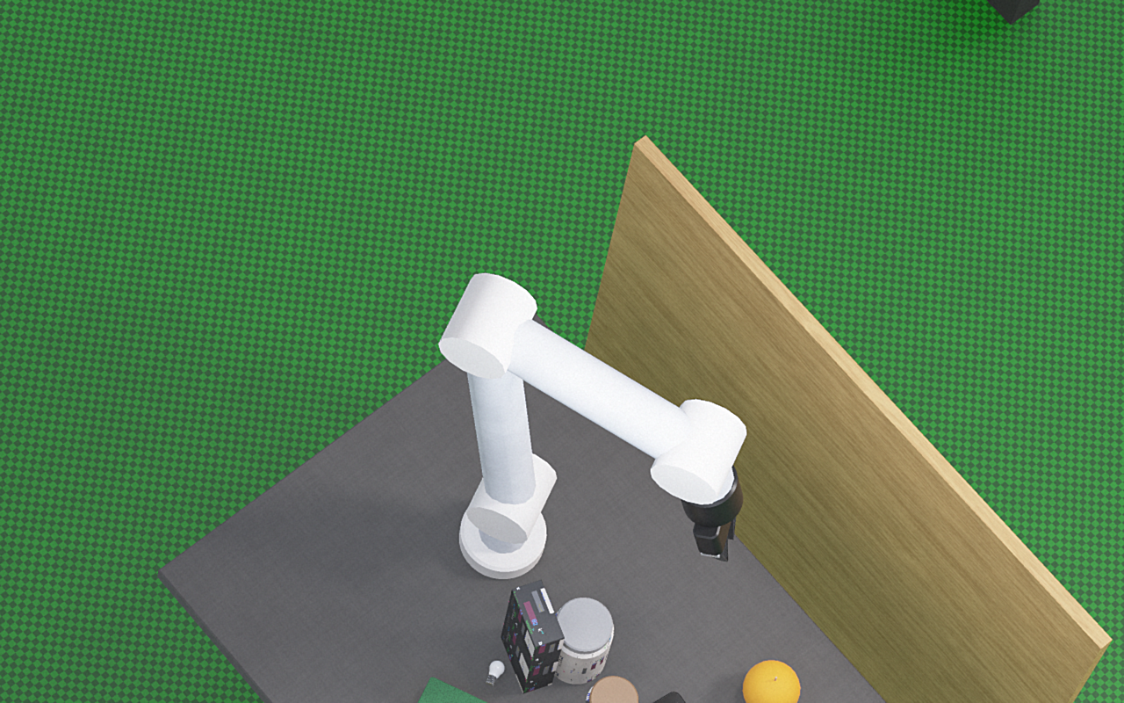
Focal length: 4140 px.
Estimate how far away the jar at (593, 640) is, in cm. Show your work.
Actual span ~ 6.1 cm
Endpoints: (564, 640), (611, 641)
Span in the image = sqrt((611 - 564)**2 + (641 - 640)**2) = 47 px
Distance from the camera = focal length * actual span / span in the image = 4140 * 6.1 / 47 = 537.3 cm
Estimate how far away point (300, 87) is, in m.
6.663
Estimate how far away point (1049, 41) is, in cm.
683.0
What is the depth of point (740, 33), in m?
6.780
